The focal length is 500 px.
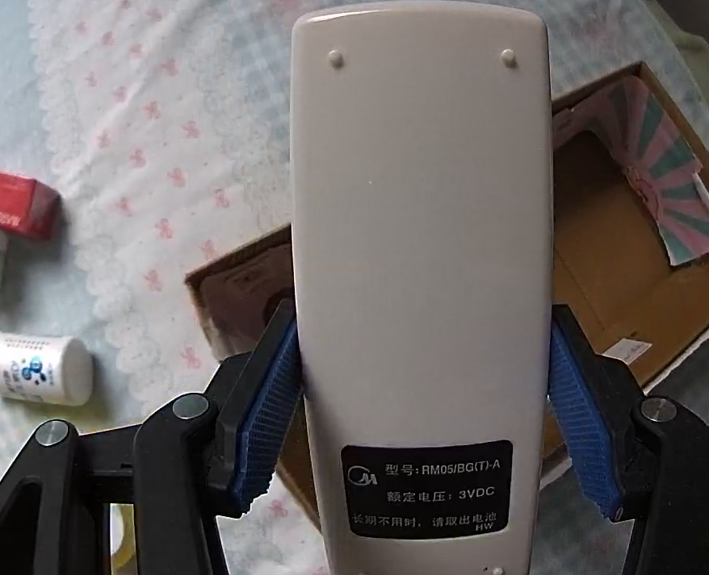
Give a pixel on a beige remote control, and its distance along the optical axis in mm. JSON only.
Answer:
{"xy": [417, 258], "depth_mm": 99}

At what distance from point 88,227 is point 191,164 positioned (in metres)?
0.097

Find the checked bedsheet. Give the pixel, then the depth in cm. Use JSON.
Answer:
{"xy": [168, 15], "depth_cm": 35.8}

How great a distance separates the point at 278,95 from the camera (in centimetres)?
35.4

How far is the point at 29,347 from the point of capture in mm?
293

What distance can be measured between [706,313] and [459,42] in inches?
10.14

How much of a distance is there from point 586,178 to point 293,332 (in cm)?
31.8

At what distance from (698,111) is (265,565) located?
52.5cm

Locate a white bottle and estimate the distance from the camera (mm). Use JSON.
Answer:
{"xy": [30, 367], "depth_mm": 288}

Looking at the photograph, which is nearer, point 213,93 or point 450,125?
point 450,125

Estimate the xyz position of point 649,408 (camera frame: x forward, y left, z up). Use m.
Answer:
(0.074, -0.049, -0.023)

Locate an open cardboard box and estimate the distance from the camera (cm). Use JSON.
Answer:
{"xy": [660, 275], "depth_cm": 33.4}

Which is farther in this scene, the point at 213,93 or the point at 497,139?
the point at 213,93

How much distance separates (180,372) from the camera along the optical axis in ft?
1.105

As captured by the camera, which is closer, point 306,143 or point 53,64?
point 306,143

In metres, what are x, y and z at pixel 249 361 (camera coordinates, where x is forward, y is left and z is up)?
(0.098, 0.021, -0.015)

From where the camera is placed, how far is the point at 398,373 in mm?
105

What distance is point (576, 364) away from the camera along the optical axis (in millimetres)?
91

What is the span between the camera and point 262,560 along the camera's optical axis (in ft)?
1.049

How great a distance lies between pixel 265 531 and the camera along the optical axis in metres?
0.324

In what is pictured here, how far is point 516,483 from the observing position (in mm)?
109
